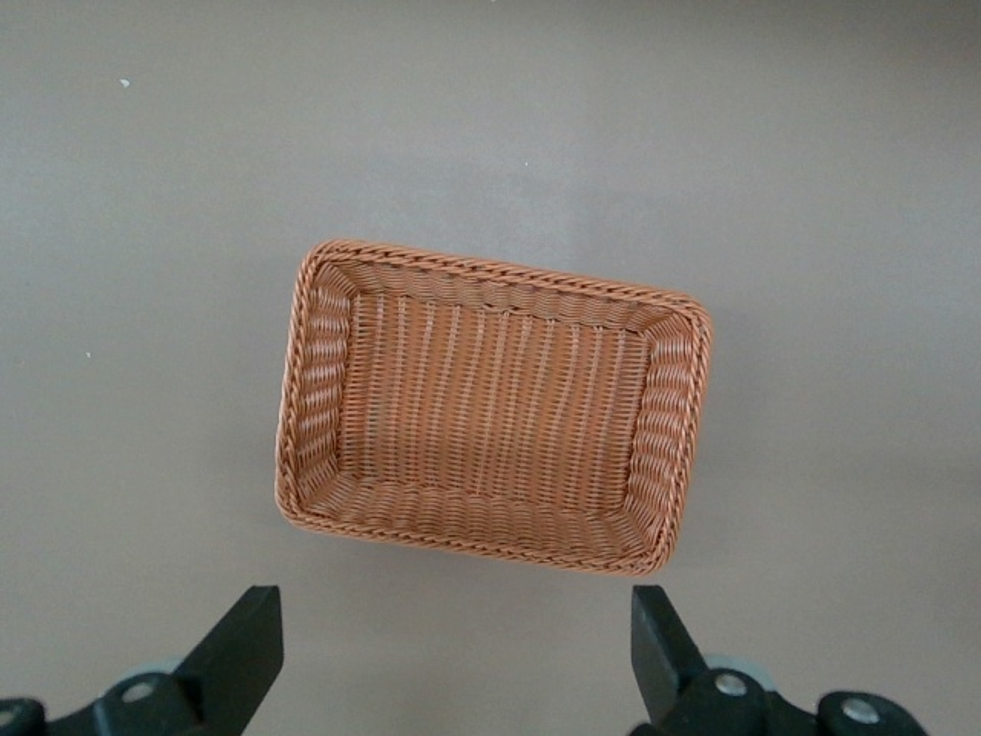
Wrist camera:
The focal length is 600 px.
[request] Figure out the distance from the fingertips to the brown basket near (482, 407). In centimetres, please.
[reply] 39.9 cm.
